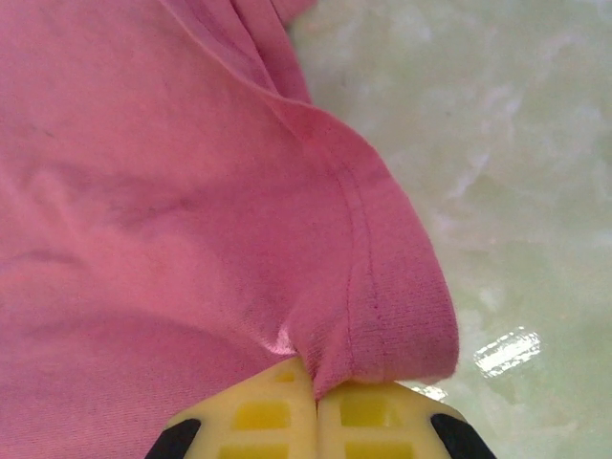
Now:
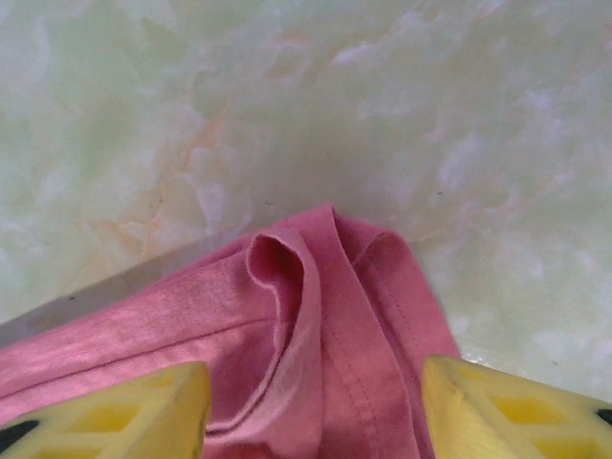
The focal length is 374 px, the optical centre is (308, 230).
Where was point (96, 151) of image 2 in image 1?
out of view
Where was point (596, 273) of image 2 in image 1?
[479, 30]
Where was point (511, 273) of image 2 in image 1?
[403, 41]
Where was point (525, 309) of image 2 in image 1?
[418, 70]
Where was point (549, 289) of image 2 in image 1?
[438, 50]
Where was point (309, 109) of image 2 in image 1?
out of view
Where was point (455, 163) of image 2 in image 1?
out of view
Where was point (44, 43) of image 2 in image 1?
out of view
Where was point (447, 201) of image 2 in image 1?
out of view
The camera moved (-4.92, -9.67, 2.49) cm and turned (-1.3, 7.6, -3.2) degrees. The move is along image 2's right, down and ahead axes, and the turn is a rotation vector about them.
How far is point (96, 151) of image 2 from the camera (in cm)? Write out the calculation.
Match in image 1: out of view, so can't triangulate
Depth by eye ≈ 14.1 cm
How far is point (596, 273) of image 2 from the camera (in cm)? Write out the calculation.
Match in image 1: (479, 30)
Lens distortion: small
Corrected for the turn = (479, 30) rotated by (1.3, -7.6, 3.2) degrees = (434, 38)
Shift in y = 38 - 273 = -235 px
Pixels from centre = 38 - 230 = -192 px
Depth = (focal length · move down - pixels from centre · move ahead) / shift = (374 · (-9.67) - (-192) · 2.49) / (-235) = (-3616.58 - (-478.08)) / (-235) = -3138.5 / (-235) = 13.4 cm
